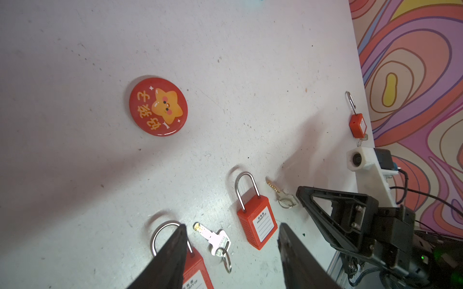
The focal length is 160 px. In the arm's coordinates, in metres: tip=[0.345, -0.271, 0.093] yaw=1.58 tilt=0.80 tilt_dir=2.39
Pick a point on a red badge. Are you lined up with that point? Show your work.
Red badge: at (158, 105)
Spot straight below the gripper: (183, 202)
Error right in the image ≈ -0.028 m
Error up in the image ≈ 0.085 m
Image right, in the arm's axes = (cos(yaw), sin(yaw)) = (cos(1.58), sin(1.58)) = (-0.009, 1.000)
Image up, in the arm's axes = (-sin(yaw), cos(yaw)) = (-1.000, -0.009)
Move = error right × image right + error up × image up = -0.028 × (-0.009, 1.000) + 0.085 × (-1.000, -0.009) = (-0.085, -0.029) m
Target = tip + move = (0.345, -0.271) + (-0.085, -0.029) = (0.260, -0.300) m
Length of the move = √((-0.085)² + (-0.029)²) = 0.090 m
Lined up (within 0.02 m)? 0.090 ≥ 0.02, so no
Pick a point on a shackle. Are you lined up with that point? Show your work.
Shackle: at (245, 173)
Spot straight below the gripper: (183, 202)
Error right in the image ≈ 0.073 m
Error up in the image ≈ 0.023 m
Image right, in the arm's axes = (cos(yaw), sin(yaw)) = (cos(1.58), sin(1.58)) = (-0.009, 1.000)
Image up, in the arm's axes = (-sin(yaw), cos(yaw)) = (-1.000, -0.009)
Move = error right × image right + error up × image up = 0.073 × (-0.009, 1.000) + 0.023 × (-1.000, -0.009) = (-0.024, 0.073) m
Target = tip + move = (0.345, -0.271) + (-0.024, 0.073) = (0.321, -0.198) m
Length of the move = √((-0.024)² + 0.073²) = 0.077 m
Lined up (within 0.02 m)? 0.077 ≥ 0.02, so no
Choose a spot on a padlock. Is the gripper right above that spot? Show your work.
Padlock: at (256, 217)
Spot straight below the gripper: (183, 202)
Error right in the image ≈ 0.080 m
Error up in the image ≈ -0.024 m
Image right, in the arm's axes = (cos(yaw), sin(yaw)) = (cos(1.58), sin(1.58)) = (-0.009, 1.000)
Image up, in the arm's axes = (-sin(yaw), cos(yaw)) = (-1.000, -0.009)
Move = error right × image right + error up × image up = 0.080 × (-0.009, 1.000) + (-0.024) × (-1.000, -0.009) = (0.023, 0.080) m
Target = tip + move = (0.345, -0.271) + (0.023, 0.080) = (0.368, -0.191) m
Length of the move = √(0.023² + 0.080²) = 0.083 m
Lined up (within 0.02 m)? 0.083 ≥ 0.02, so no
